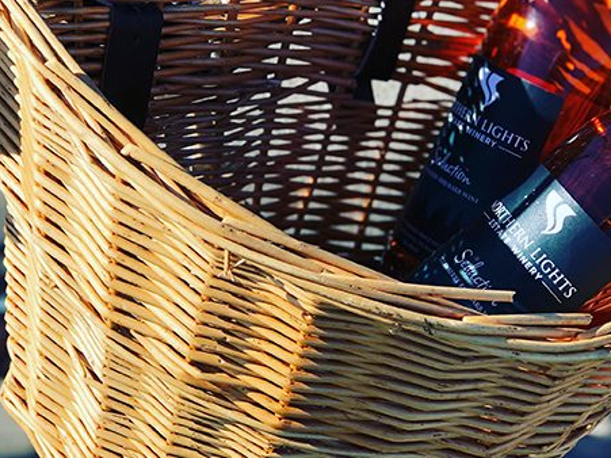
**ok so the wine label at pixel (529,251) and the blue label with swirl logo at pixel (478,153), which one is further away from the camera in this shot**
The blue label with swirl logo

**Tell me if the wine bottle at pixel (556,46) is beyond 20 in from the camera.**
Yes

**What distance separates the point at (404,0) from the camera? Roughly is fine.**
37 in

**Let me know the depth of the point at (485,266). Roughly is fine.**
30 in

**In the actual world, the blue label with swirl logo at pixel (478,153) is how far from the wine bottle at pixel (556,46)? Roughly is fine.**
3 in

